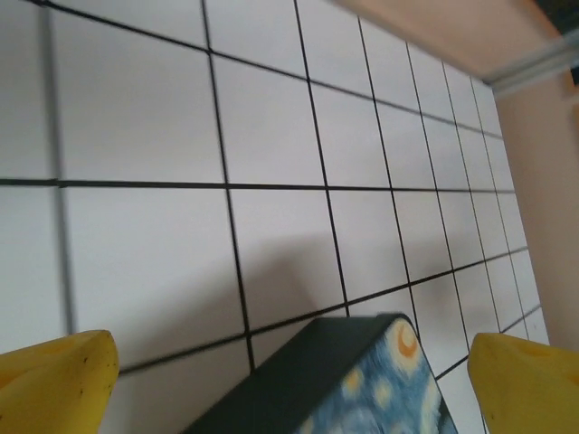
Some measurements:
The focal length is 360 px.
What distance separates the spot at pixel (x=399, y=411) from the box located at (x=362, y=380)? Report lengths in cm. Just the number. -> 3.8
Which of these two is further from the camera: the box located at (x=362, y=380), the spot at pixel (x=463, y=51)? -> spot at pixel (x=463, y=51)
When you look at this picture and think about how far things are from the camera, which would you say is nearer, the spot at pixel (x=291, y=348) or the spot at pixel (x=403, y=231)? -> spot at pixel (x=291, y=348)
